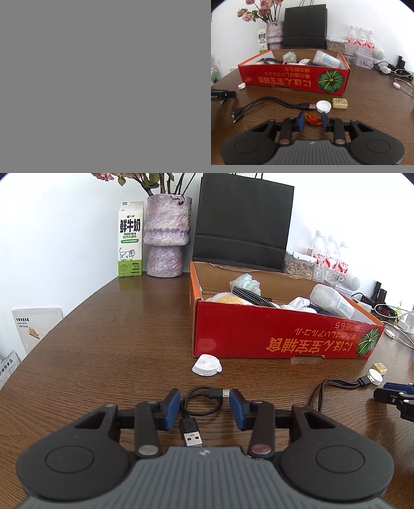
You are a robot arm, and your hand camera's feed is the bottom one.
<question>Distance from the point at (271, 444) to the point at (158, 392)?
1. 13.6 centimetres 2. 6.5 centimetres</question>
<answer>1</answer>
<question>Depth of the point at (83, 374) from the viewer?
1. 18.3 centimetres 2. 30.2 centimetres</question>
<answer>1</answer>
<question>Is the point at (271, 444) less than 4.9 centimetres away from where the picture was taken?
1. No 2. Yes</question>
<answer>1</answer>
